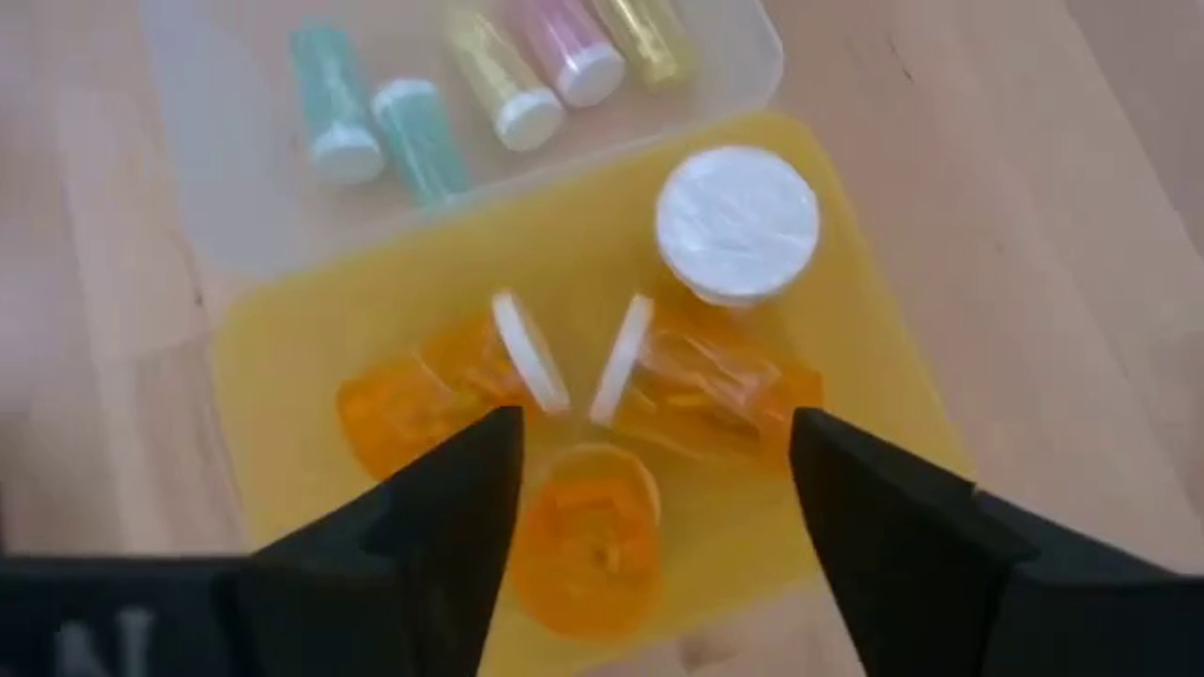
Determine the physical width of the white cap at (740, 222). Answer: 4.6 centimeters.
